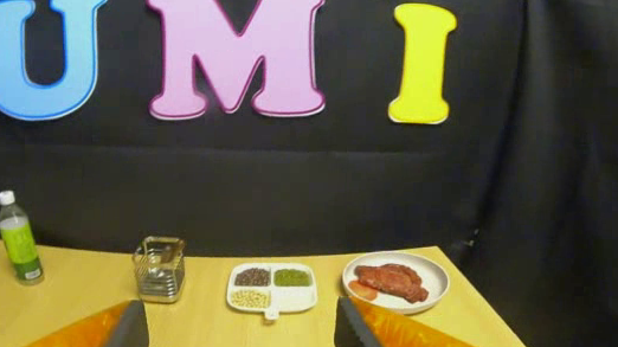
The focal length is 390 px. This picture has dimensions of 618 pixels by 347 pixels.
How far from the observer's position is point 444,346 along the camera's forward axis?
107 millimetres

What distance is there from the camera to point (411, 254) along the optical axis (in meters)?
0.775

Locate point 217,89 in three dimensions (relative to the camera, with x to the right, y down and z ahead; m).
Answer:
(-0.181, -0.193, 0.744)

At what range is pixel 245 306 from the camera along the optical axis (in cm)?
62.2

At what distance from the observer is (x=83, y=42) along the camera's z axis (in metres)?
0.666

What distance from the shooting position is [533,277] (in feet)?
2.669

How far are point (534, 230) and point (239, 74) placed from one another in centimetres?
79.6

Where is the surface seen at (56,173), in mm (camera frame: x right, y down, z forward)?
(-563, 8, 742)

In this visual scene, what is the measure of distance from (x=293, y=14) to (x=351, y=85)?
0.674 ft

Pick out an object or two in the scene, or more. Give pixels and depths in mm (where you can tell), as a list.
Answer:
- green bottle [19, 238]: 568 mm
- small glass jar [160, 269]

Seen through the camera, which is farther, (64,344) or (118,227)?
(118,227)

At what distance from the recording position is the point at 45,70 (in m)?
0.668

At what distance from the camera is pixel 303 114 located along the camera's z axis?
789mm

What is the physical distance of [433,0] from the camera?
0.758 meters

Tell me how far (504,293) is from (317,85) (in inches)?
29.74

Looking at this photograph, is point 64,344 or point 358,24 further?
point 358,24

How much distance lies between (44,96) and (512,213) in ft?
3.744

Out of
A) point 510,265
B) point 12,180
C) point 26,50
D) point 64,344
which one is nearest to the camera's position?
point 64,344
